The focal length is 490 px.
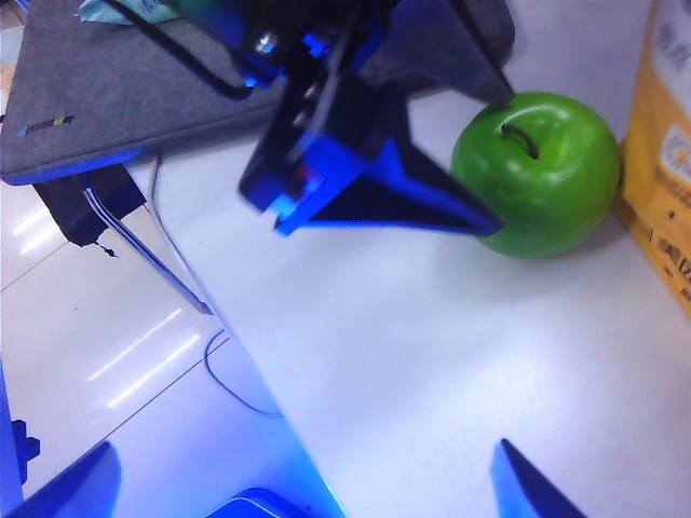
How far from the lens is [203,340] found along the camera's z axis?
116.7 cm

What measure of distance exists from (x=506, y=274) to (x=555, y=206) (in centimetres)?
6.4

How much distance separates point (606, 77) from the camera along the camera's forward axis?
32.4 cm

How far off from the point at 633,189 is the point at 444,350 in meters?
0.121

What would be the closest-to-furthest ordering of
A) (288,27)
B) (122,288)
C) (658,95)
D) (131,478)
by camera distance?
(288,27)
(658,95)
(131,478)
(122,288)

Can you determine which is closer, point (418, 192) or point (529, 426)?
point (418, 192)

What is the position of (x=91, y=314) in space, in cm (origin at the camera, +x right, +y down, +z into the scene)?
(-67.4, 14.8, 127.7)

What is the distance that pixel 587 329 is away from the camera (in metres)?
0.253

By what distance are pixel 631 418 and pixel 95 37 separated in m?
0.491

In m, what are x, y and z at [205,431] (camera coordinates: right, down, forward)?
(-0.316, 0.376, 1.066)

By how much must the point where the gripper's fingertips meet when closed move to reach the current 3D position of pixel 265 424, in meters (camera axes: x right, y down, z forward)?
(-0.175, 0.318, 0.948)

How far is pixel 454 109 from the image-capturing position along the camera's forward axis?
13.48 inches

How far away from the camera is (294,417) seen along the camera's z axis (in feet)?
0.874

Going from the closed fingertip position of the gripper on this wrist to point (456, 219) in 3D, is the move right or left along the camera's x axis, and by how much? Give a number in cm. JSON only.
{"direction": "right", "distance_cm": 5.0}

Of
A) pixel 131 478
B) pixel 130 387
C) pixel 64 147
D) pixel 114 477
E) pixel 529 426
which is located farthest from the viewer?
pixel 130 387

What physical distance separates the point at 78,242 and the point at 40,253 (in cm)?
72.4

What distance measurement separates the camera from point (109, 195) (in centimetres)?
79.4

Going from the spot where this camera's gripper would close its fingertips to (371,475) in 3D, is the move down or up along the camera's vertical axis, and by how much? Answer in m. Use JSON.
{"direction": "down", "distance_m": 0.071}

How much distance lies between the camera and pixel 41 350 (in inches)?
49.66

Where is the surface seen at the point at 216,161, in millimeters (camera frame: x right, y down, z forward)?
(-102, -73, 371)

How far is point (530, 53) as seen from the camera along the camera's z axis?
0.350 meters

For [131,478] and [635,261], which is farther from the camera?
[131,478]

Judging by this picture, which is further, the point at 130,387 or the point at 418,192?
the point at 130,387

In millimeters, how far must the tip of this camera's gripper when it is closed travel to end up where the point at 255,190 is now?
71

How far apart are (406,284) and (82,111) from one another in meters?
0.296

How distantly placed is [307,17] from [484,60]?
98 millimetres

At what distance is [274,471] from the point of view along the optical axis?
99.6cm
